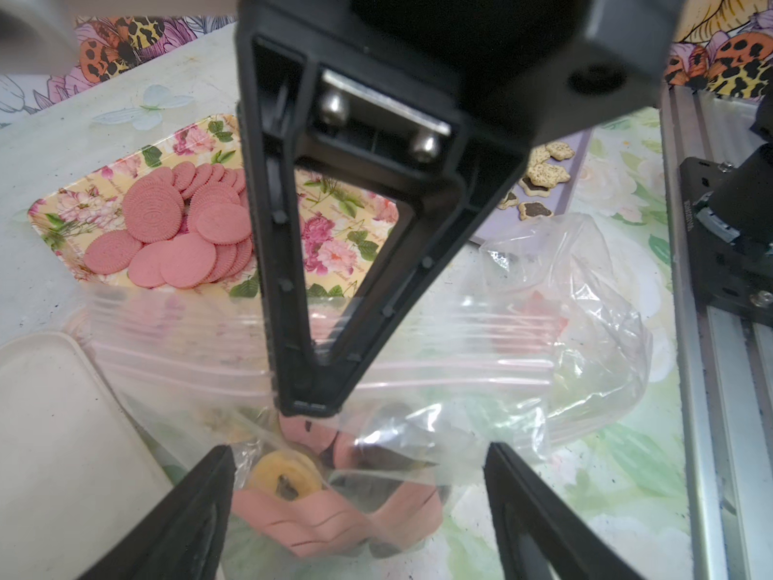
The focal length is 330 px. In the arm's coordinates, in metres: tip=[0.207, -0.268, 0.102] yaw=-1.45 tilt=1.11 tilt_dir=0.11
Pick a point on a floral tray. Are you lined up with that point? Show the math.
Floral tray: at (75, 206)
Spot straight below the gripper: (359, 498)
Error right in the picture ≈ -0.267 m
Error up in the picture ≈ 0.217 m
Picture right, in the arm's axes = (cos(yaw), sin(yaw)) = (cos(-1.45), sin(-1.45)) = (0.121, -0.993)
Picture up, in the arm's axes = (-sin(yaw), cos(yaw)) = (0.993, 0.121)
Move = error right × picture right + error up × picture up = -0.267 × (0.121, -0.993) + 0.217 × (0.993, 0.121) = (0.183, 0.291) m
New position = tip + move = (0.207, -0.268) + (0.183, 0.291) = (0.390, 0.023) m
Distance to move = √(0.183² + 0.291²) = 0.344 m
Lined up (within 0.02 m)? 0.344 ≥ 0.02, so no
